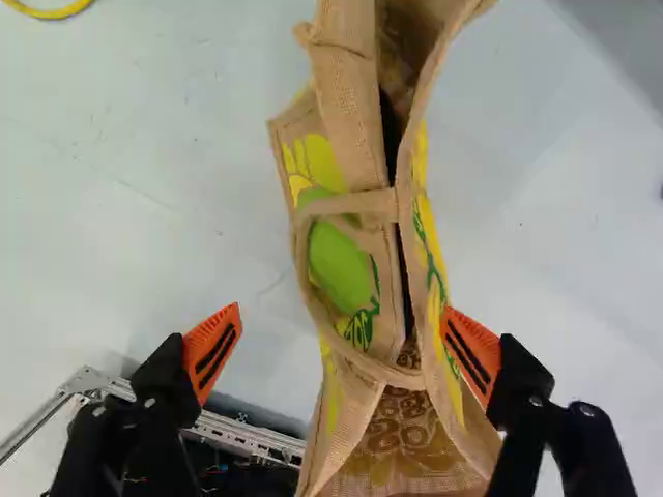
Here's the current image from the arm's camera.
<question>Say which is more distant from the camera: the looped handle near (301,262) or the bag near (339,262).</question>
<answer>The looped handle.</answer>
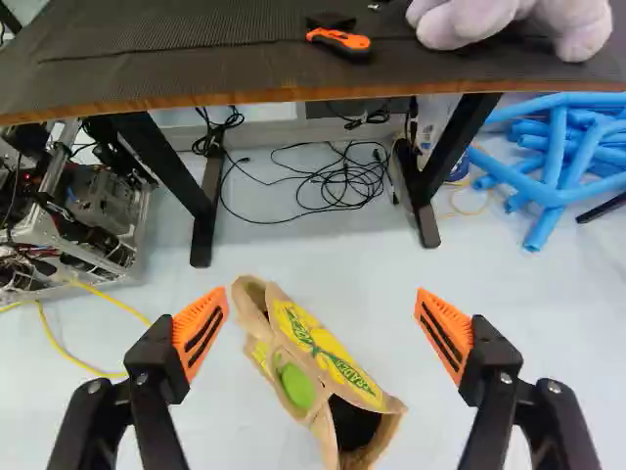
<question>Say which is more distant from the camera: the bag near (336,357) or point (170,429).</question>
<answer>The bag near (336,357).</answer>
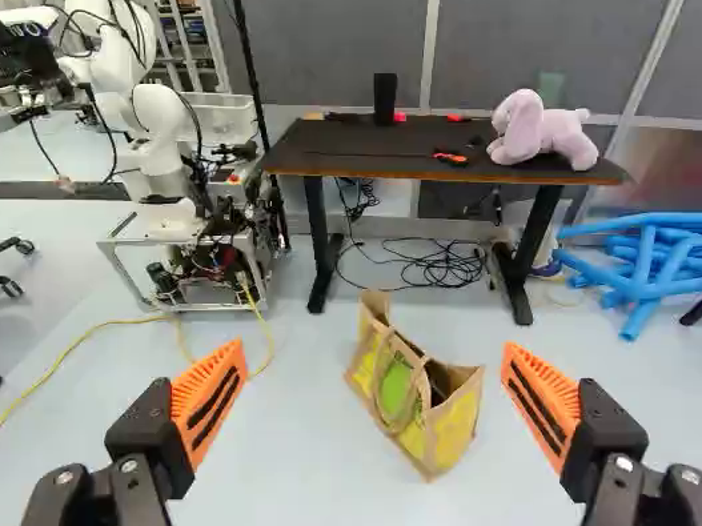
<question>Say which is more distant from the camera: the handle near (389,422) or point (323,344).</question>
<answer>Point (323,344).</answer>
